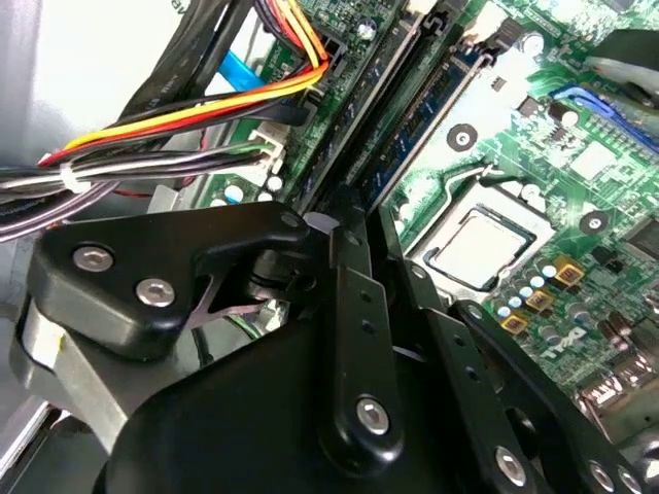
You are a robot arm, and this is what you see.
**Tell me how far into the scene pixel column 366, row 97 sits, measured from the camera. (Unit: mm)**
It's about 136 mm away.

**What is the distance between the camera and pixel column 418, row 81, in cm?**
Around 14.5 cm.

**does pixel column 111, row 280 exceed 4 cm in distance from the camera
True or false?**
True.

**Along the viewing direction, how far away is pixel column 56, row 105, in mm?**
181 mm, roughly.

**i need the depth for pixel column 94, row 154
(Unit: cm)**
Roughly 11.6 cm from the viewpoint.

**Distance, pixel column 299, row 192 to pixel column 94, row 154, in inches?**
Roughly 2.9 in in a straight line.

